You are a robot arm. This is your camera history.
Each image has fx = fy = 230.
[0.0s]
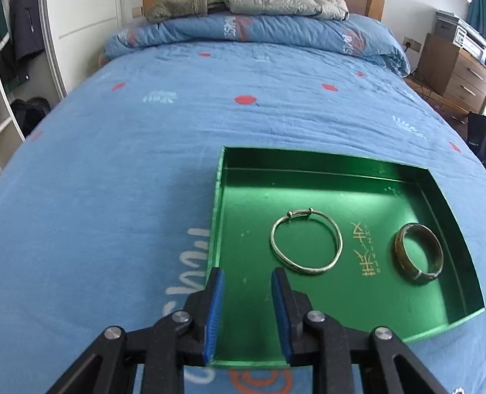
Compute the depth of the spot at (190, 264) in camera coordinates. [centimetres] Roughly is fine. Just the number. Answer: 19
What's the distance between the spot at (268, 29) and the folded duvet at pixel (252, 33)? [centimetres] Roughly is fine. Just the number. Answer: 7
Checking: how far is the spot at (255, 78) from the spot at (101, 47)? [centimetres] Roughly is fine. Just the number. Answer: 127
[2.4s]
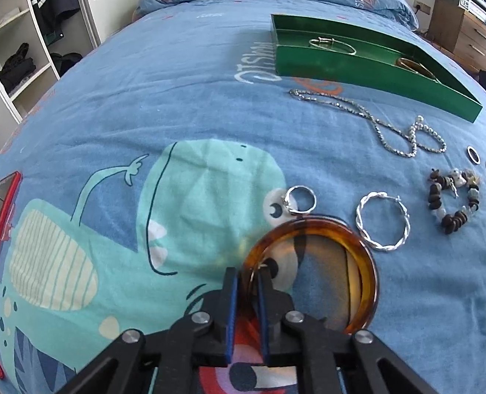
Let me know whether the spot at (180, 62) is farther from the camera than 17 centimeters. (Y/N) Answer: Y
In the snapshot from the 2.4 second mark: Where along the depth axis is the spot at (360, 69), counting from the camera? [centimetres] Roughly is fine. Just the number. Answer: 18
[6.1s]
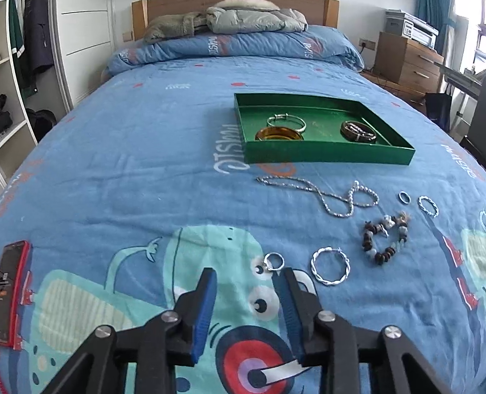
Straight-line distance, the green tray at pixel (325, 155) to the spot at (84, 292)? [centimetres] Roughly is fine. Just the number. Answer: 34
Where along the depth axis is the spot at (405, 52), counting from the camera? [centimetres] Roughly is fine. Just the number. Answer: 113
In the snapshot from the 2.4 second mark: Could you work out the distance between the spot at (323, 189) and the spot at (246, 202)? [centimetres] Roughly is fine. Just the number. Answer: 5
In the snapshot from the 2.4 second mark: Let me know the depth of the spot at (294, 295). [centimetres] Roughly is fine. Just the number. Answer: 11
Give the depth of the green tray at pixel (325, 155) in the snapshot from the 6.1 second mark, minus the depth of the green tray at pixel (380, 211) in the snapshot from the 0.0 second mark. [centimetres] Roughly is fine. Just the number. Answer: 7
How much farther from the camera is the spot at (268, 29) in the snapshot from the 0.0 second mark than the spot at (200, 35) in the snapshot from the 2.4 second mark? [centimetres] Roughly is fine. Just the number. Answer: 46
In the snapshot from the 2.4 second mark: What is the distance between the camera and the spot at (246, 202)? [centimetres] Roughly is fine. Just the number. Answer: 13
